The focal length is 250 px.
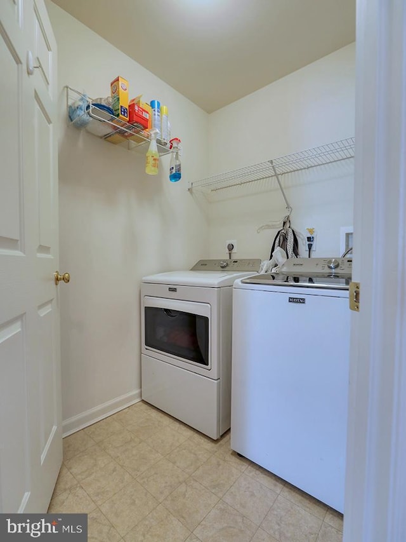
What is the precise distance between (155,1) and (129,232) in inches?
51.2

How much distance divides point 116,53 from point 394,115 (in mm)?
1913

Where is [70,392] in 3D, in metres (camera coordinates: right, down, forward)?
(-0.80, 0.74, 1.49)

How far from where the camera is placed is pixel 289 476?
44.3 inches

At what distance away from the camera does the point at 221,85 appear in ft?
6.61

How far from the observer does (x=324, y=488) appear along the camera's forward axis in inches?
40.3

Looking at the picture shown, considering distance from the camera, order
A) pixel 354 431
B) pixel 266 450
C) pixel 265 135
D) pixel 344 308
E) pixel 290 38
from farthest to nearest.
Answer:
pixel 265 135
pixel 290 38
pixel 266 450
pixel 344 308
pixel 354 431

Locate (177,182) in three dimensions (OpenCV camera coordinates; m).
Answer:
(-0.22, -0.76, 2.12)

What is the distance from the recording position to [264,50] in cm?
168

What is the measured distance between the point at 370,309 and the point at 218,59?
2.02 metres

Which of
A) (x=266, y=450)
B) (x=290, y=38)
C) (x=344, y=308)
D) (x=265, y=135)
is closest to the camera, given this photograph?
(x=344, y=308)

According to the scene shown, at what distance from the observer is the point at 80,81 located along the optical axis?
4.91 feet

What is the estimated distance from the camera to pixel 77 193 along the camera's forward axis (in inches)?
58.8

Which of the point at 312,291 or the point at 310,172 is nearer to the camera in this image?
the point at 312,291

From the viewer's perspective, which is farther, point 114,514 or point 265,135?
point 265,135

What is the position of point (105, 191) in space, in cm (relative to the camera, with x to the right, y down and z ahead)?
(-65, -53, 163)

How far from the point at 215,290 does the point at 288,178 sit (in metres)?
1.14

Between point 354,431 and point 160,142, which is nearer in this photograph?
point 354,431

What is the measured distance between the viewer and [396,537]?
1.78 ft

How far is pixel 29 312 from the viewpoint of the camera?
83 cm

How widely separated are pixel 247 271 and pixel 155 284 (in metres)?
0.67

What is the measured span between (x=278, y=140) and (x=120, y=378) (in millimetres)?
2148

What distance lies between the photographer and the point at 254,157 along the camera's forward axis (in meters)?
2.08
